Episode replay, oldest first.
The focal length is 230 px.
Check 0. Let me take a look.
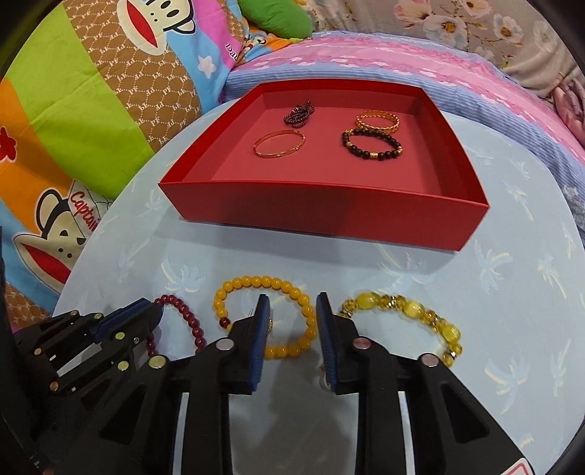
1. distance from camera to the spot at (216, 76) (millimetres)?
Around 376 mm
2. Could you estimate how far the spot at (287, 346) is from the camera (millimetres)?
Around 126 mm
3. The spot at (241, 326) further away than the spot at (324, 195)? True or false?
False
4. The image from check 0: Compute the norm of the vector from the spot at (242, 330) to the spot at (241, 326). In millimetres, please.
Around 4 mm
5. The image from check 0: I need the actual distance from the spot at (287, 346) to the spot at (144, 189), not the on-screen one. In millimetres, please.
Around 269 mm
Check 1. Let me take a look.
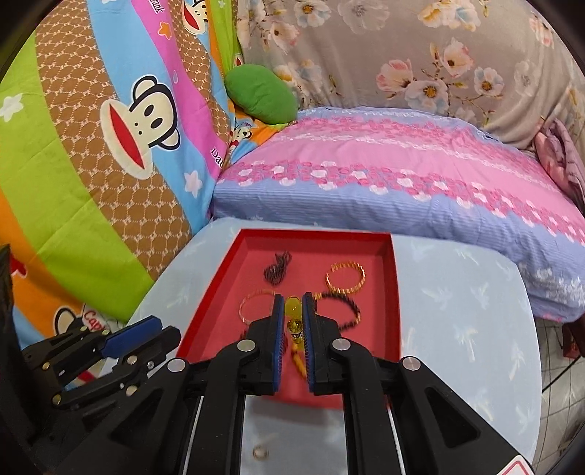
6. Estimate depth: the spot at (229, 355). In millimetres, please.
Around 72 mm
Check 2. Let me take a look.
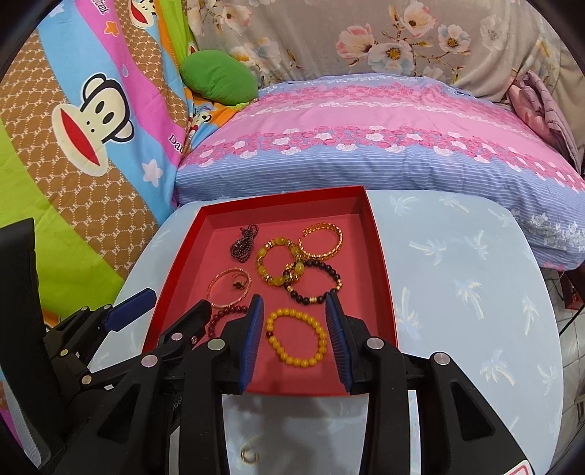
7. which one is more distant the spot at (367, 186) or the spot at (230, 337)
The spot at (367, 186)
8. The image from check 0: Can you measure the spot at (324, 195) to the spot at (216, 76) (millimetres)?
Around 465 mm
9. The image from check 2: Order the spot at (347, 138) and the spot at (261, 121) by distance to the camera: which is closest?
The spot at (347, 138)
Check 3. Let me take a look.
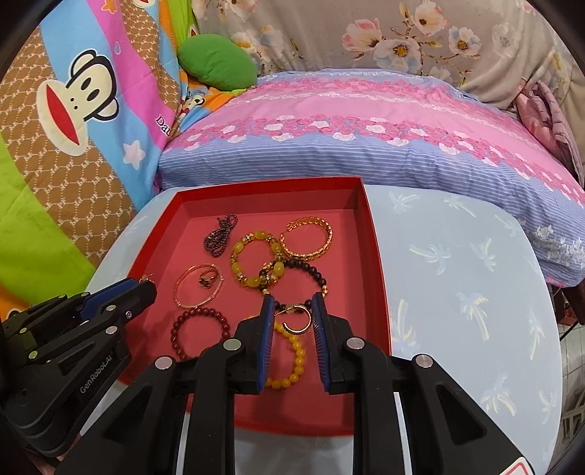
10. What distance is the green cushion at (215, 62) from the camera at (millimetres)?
Around 569 mm
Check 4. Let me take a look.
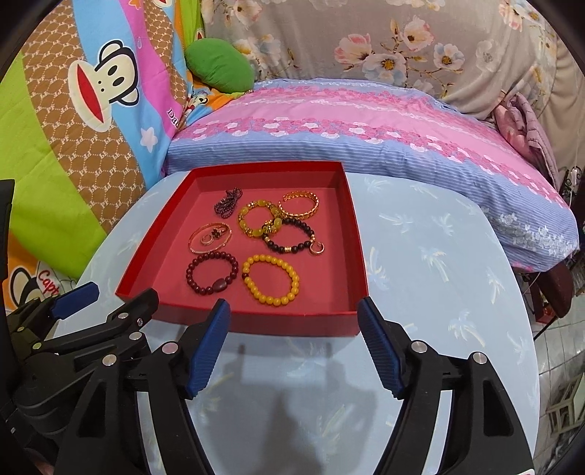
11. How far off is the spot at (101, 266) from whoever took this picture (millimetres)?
Around 262 mm
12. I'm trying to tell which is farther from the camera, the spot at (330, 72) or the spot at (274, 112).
The spot at (330, 72)
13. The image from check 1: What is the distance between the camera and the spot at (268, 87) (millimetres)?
Around 742 mm
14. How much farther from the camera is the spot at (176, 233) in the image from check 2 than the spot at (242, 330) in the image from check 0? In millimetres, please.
284 mm
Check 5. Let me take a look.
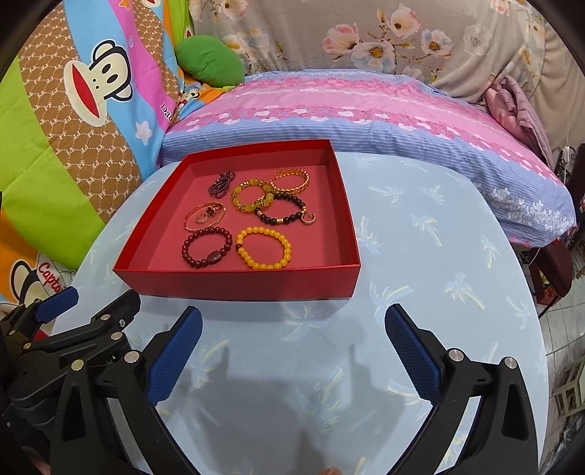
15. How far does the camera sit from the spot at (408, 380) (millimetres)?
Around 144 mm
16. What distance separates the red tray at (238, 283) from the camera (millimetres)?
Around 180 mm
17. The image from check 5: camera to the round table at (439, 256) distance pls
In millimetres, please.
Around 219 mm
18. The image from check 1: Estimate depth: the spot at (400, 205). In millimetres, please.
Around 385 mm
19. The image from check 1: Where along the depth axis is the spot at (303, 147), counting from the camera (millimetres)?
Around 629 mm
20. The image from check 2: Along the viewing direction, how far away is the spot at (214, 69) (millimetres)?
Around 620 mm
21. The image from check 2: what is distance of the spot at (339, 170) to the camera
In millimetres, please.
Around 374 mm
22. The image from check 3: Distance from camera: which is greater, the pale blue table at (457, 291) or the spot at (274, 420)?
The pale blue table at (457, 291)
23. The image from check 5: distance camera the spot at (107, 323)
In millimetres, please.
Around 83 mm
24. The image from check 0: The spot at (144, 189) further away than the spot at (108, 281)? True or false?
True
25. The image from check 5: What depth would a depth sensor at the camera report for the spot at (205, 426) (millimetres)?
Around 131 mm
